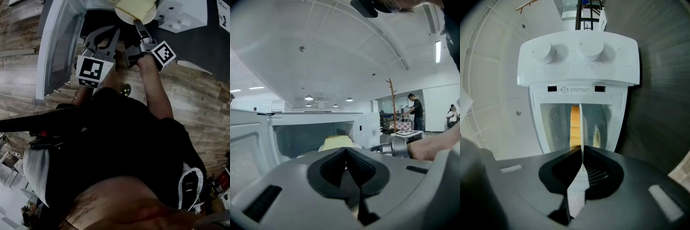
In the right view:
### What's the camera depth reading for the spot at pixel x=576, y=127? In inches, please. Just the number.
4.6

### Camera distance of the spot at pixel x=605, y=58? In inches, please. Just the number.
3.3

### quick check: the spot at pixel x=563, y=89 or the spot at pixel x=578, y=74 closer to cam?
spot at pixel x=578, y=74

### Which sits closer to the camera, the spot at pixel x=549, y=139 or the spot at pixel x=614, y=72, in this frame?
spot at pixel x=614, y=72

### Camera-wise, the spot at pixel x=545, y=82 or the white two-knob microwave at x=577, y=67, which is closer?
white two-knob microwave at x=577, y=67

### Report the point-to-point distance between the spot at pixel x=605, y=58 and the white two-knob microwave at x=577, y=67. In inches, please. Just the number.
1.9

